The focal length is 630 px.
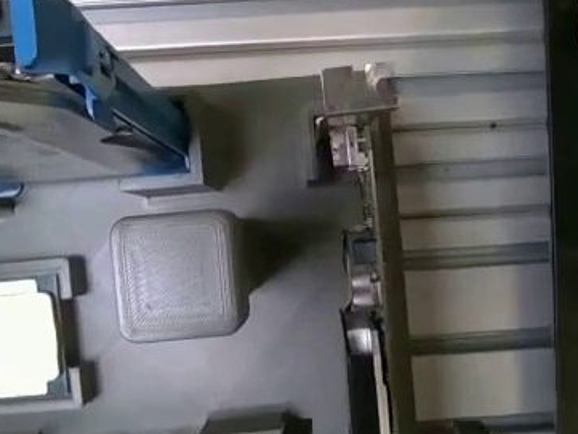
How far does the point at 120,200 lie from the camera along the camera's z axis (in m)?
0.288

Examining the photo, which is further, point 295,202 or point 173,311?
point 295,202

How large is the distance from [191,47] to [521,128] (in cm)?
15.4

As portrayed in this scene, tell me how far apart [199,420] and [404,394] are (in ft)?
0.303

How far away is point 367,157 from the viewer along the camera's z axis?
20.1 centimetres

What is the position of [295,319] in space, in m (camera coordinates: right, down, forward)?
(0.003, 0.046, 0.282)

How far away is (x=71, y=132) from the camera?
0.620 feet

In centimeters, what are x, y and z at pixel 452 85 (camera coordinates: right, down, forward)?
(7.4, -6.0, 28.4)

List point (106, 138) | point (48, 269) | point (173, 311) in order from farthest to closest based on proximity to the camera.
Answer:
point (48, 269) > point (106, 138) > point (173, 311)

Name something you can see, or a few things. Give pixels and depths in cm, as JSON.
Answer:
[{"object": "gpu", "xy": [370, 333], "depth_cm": 20.7}]

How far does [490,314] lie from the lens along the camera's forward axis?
281mm

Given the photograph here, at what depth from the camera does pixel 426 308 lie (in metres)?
0.284

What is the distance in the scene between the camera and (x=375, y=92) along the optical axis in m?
0.161

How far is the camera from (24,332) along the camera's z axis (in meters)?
0.272

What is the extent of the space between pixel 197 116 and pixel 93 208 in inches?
2.89

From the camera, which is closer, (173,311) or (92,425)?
(173,311)

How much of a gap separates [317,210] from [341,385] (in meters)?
0.079

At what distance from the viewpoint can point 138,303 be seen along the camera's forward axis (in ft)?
0.472
